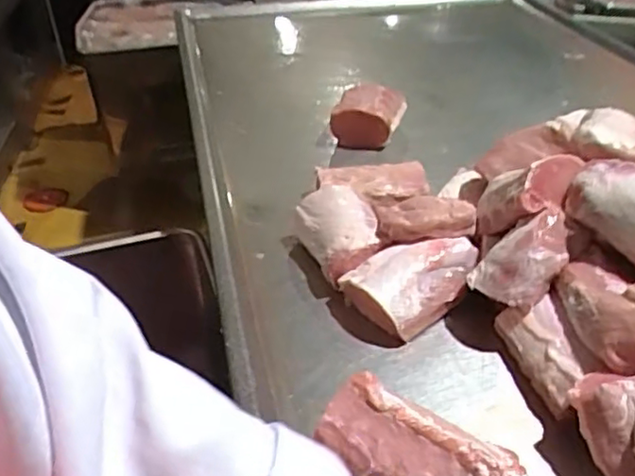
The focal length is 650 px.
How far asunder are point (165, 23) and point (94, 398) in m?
2.331

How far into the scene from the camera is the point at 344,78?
1.680 m

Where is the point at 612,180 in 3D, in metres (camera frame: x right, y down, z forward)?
(0.357, -0.069, 0.783)

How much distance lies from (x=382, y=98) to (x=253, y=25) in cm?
86.9

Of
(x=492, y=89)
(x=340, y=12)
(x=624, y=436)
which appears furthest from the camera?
(x=340, y=12)

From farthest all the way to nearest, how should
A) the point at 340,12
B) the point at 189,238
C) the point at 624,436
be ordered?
1. the point at 340,12
2. the point at 189,238
3. the point at 624,436

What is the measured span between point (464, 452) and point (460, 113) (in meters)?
0.937

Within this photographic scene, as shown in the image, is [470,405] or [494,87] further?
[494,87]

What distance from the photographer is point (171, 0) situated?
270.3cm

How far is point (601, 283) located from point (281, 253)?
48.0 centimetres

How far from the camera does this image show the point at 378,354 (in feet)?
2.646

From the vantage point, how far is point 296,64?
178.9 cm

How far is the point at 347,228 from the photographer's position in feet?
2.981

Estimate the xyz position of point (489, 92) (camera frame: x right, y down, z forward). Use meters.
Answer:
(0.382, -0.324, 1.442)

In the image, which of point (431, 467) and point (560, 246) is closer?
point (431, 467)

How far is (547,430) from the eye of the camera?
2.347 feet

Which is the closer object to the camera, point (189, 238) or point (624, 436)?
point (624, 436)

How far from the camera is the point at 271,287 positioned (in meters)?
0.970

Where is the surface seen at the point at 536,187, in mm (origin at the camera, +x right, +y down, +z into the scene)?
(276, -64, 819)

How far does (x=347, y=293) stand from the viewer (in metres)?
0.877

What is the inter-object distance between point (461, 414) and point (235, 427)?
1.520 ft

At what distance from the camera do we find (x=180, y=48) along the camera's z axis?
2.214 meters

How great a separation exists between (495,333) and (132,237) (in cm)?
78.4
